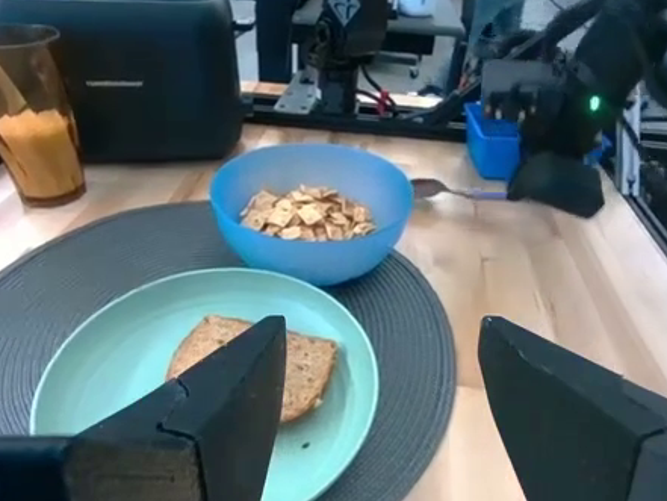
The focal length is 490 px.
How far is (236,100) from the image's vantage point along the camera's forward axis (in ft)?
1.921

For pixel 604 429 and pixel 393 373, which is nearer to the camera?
pixel 604 429

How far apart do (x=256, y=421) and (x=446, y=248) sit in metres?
0.406

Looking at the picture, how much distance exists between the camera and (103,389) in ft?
1.004

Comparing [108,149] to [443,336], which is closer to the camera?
[443,336]

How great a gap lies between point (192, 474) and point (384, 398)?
27.7cm

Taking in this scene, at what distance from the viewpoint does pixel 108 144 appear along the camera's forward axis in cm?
56.0

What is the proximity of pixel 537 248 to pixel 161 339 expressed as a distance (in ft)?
1.152

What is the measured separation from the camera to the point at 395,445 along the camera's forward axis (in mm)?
293

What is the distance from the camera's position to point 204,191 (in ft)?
1.762

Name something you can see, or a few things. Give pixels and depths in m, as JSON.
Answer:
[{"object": "spoon", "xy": [434, 189], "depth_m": 0.553}]

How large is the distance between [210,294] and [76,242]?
0.169 metres

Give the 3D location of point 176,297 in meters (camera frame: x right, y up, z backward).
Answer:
(-0.114, -0.034, -0.357)

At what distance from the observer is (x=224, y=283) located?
370mm

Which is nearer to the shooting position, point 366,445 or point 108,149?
point 366,445

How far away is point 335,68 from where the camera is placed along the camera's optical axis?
2.126 feet

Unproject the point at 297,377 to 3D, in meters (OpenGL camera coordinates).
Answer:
(-0.023, -0.079, -0.306)

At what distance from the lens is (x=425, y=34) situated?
1.096 m
